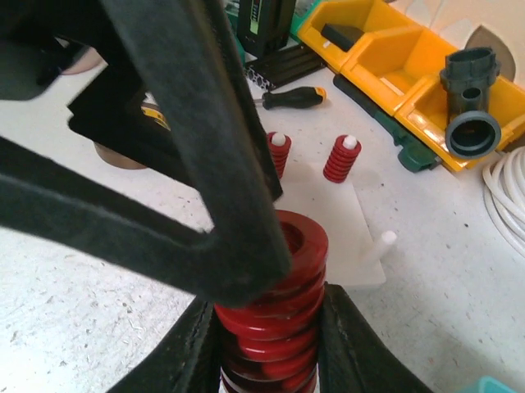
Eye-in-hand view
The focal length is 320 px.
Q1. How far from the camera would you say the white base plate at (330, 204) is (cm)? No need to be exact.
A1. about 37 cm

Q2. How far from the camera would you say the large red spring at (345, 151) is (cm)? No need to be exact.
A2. about 34 cm

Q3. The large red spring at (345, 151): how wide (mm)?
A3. about 27 mm

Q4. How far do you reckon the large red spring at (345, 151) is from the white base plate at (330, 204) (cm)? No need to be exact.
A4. about 7 cm

